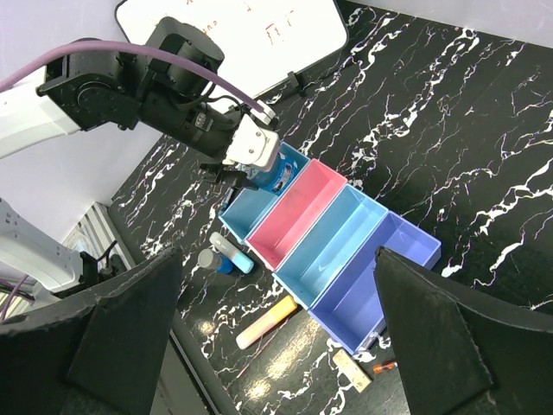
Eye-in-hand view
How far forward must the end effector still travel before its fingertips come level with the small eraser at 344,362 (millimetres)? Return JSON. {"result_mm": 54}
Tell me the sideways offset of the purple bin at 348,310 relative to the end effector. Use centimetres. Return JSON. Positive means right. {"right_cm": 9.9}
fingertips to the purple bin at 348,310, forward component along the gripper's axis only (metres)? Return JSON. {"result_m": 0.117}
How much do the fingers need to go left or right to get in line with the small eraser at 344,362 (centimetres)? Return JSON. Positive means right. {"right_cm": 8.8}
